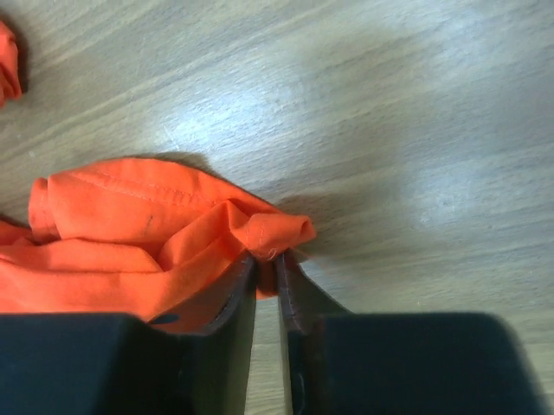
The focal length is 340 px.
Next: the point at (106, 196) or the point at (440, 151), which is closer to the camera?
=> The point at (440, 151)
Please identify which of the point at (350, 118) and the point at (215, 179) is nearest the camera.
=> The point at (350, 118)
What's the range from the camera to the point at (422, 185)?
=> 0.131 m
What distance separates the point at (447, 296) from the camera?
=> 0.144 m
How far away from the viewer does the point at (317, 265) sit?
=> 0.155 m
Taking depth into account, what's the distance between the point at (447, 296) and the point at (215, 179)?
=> 0.111 m
